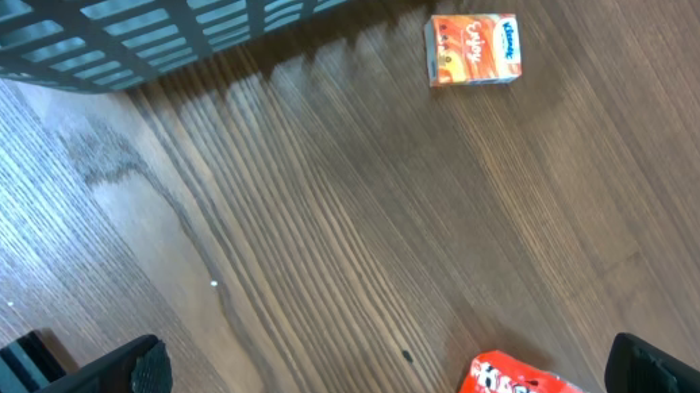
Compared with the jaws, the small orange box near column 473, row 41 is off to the right.
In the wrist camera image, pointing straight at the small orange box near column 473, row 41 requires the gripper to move up.
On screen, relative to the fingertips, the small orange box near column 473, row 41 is higher.
